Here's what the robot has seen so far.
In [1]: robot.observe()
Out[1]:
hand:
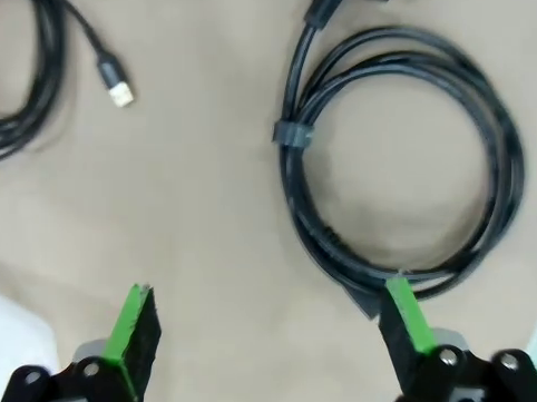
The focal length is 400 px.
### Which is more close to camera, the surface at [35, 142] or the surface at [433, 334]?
surface at [433, 334]

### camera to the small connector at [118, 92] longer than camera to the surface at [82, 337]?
Nope.

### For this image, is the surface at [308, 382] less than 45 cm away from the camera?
Yep.

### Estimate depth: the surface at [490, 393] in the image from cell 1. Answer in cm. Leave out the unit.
8.8

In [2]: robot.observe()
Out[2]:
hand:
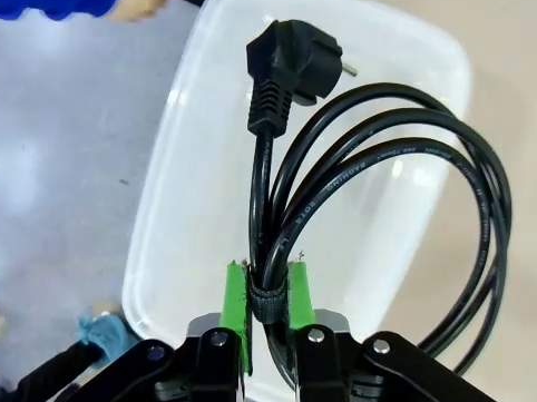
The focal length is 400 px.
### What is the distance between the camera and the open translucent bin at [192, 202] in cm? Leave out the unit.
39.2

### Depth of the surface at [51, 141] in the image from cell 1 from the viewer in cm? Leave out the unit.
25.2

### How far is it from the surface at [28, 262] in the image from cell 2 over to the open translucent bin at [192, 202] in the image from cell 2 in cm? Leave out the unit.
181.5

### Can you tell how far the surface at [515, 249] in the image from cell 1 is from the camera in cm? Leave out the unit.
23.3

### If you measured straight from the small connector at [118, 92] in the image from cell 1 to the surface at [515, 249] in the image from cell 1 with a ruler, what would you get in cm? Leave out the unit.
27.5

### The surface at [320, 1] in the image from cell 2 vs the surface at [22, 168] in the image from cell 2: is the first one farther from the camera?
Nope.

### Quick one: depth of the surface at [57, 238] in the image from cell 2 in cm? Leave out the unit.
167.9

